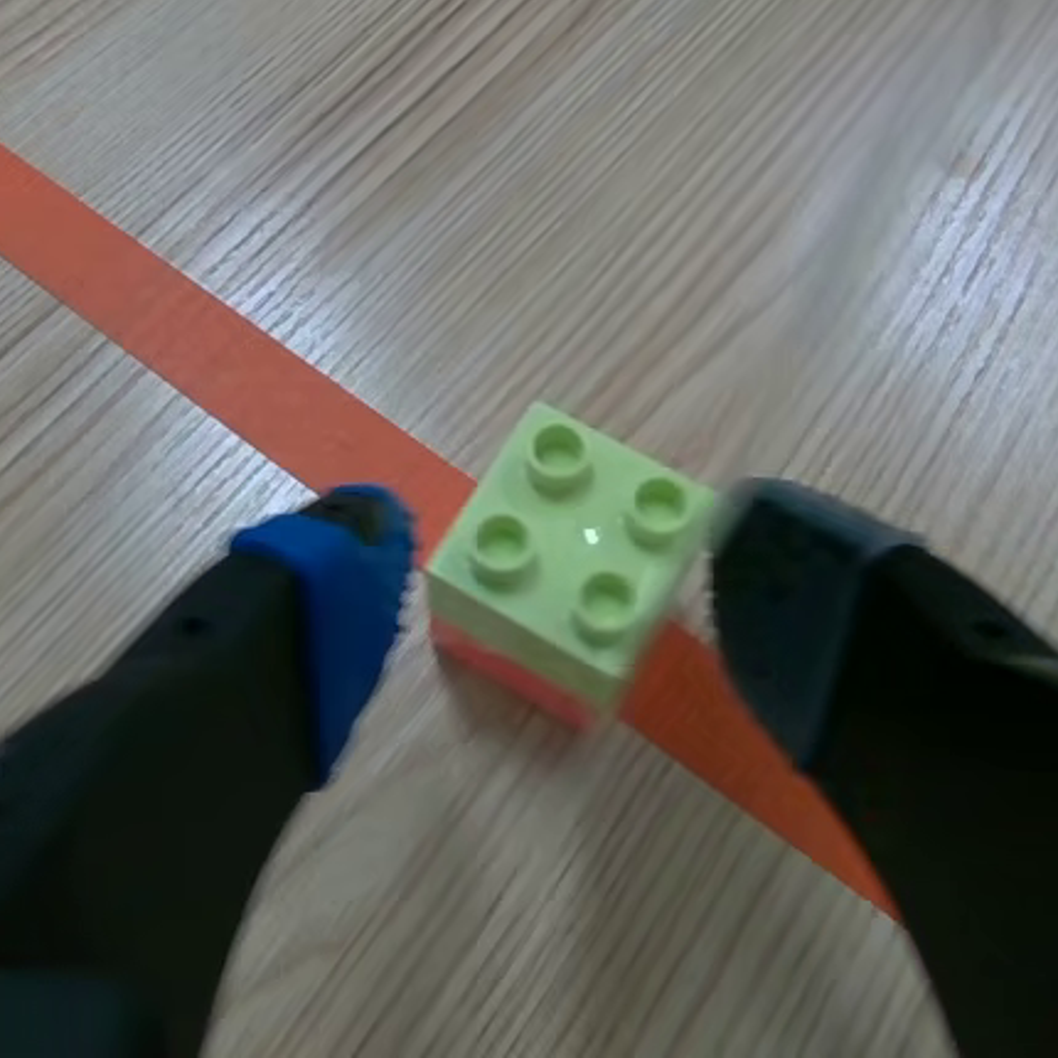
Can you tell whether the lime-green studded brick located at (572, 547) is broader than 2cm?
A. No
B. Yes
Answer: B.
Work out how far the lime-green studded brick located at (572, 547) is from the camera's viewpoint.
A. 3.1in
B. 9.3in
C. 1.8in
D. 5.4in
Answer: D.
